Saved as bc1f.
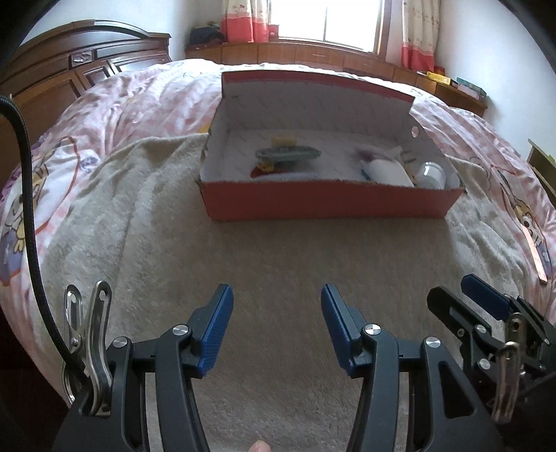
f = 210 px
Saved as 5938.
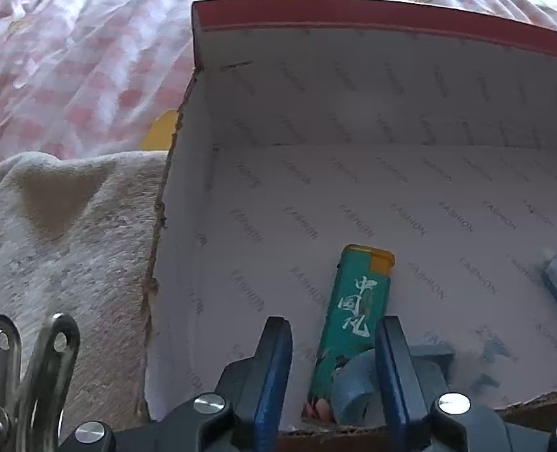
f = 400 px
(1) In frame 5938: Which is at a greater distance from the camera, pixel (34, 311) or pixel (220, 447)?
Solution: Pixel (34, 311) is farther.
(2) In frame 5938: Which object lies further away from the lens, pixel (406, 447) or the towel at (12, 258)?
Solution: The towel at (12, 258) is further.
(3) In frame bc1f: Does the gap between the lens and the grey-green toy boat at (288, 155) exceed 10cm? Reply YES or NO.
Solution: YES
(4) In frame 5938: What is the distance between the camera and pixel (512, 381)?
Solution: That's 13.9cm.
